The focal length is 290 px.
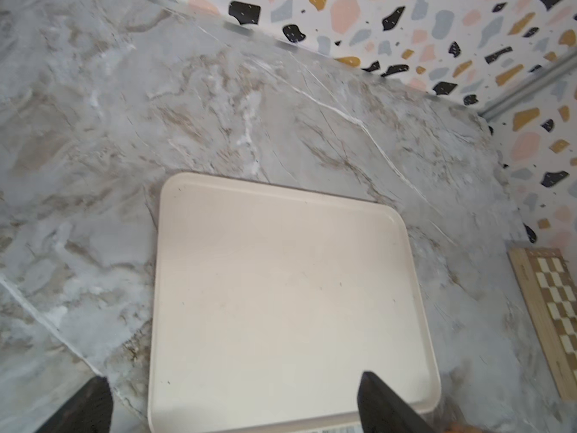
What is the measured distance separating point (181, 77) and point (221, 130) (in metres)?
0.092

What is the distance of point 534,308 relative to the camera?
596 mm

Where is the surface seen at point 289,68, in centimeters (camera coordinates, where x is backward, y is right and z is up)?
(-51.1, -0.4, 23.7)

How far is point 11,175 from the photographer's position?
9.66 inches

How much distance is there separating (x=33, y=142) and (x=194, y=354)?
0.272m

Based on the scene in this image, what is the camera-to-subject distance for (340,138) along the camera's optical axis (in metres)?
0.515

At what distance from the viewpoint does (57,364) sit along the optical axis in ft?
0.717

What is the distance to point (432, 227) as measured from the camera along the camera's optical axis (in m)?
0.551

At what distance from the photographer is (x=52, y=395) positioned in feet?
0.690

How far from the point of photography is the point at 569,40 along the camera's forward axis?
676 millimetres

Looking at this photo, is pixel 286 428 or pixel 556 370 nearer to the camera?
pixel 286 428

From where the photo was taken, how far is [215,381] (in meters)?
0.281

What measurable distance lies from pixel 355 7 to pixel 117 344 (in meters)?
0.590

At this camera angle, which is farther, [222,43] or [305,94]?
[305,94]

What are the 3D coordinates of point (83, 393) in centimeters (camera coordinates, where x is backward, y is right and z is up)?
(-6.9, -5.6, -4.6)

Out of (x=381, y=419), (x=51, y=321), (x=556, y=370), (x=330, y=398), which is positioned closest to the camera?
(x=381, y=419)

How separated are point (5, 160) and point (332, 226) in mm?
398

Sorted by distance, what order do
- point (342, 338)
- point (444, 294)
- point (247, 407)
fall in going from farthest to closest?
point (444, 294), point (342, 338), point (247, 407)

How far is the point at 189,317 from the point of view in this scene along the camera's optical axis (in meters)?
0.287

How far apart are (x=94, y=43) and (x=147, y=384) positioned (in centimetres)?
39.1

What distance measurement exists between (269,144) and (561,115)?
0.672 m

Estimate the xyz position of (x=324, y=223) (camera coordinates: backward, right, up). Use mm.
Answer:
(-427, 47, -11)

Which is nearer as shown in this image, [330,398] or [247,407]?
[247,407]
